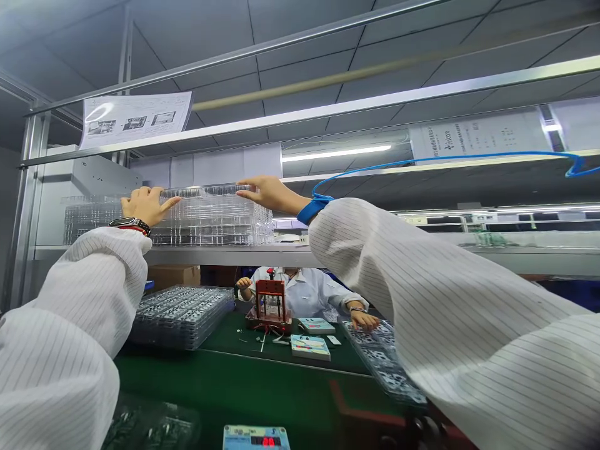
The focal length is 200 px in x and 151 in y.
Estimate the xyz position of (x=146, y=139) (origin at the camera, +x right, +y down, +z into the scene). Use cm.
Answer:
(-33.4, -26.0, 35.1)

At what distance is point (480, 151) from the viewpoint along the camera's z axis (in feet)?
2.82

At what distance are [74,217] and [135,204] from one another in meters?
0.29

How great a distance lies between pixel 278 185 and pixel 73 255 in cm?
31.4

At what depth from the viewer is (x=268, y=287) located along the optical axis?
934 mm

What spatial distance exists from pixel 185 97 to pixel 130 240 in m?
0.52

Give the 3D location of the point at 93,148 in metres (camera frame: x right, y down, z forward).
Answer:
(-0.510, -0.266, 0.348)

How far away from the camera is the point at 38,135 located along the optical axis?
0.36 metres

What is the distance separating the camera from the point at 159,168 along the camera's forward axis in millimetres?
861

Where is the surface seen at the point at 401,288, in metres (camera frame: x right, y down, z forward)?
(0.069, 0.062, 0.182)

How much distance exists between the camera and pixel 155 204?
0.990 feet

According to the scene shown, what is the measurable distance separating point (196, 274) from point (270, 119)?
103.68 inches

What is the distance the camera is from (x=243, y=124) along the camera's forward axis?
339 mm

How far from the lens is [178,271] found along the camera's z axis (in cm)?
196.1

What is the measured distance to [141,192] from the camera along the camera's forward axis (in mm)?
306

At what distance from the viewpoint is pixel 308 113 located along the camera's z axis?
351mm
